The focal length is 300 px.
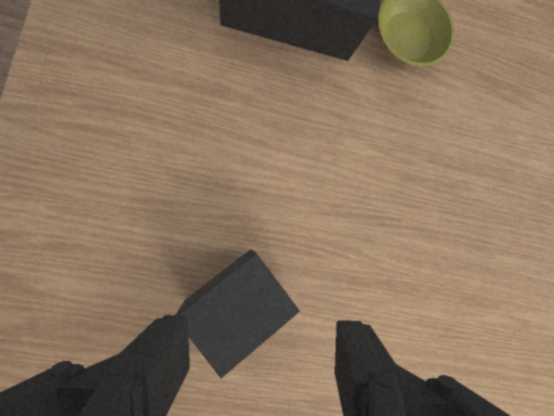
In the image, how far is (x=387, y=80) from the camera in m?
0.275

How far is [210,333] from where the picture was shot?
0.183 metres

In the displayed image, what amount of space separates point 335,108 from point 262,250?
0.462 feet

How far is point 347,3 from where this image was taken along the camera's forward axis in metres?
0.211

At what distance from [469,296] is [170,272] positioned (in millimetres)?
262

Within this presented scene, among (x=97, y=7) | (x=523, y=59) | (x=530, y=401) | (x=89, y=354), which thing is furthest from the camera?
(x=523, y=59)

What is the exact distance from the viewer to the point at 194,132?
241 millimetres

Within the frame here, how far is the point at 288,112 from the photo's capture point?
0.840 ft

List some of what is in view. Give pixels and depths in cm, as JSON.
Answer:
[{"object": "bowl", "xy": [417, 30], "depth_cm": 28.0}, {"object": "box", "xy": [236, 312], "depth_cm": 18.6}]

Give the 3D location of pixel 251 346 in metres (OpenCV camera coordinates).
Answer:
(-0.016, 0.087, 0.186)

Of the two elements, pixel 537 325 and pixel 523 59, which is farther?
pixel 523 59

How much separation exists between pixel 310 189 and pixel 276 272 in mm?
76

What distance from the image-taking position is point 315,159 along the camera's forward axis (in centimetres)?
25.7

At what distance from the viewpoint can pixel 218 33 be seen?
0.252 metres

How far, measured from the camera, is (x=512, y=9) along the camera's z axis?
12.02 inches

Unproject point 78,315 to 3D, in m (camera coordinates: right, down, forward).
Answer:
(-0.145, 0.079, 0.216)

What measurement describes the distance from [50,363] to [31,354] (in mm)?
14

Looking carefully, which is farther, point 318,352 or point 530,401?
point 530,401
